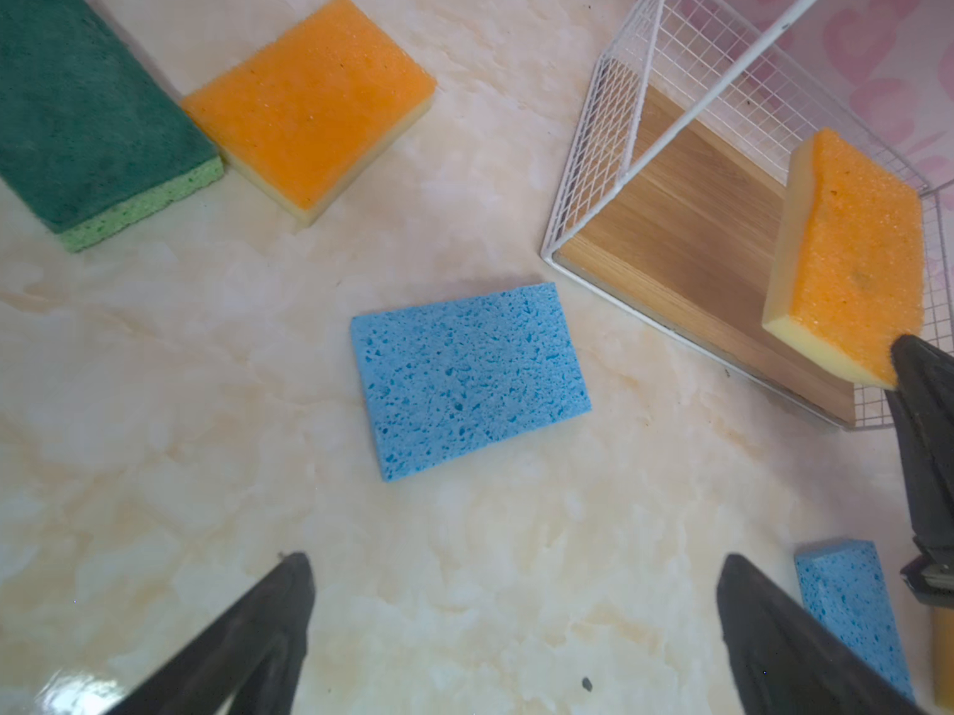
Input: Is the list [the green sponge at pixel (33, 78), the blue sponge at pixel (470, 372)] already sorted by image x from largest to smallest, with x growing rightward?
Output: No
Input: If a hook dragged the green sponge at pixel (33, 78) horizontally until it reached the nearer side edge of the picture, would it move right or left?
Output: Left
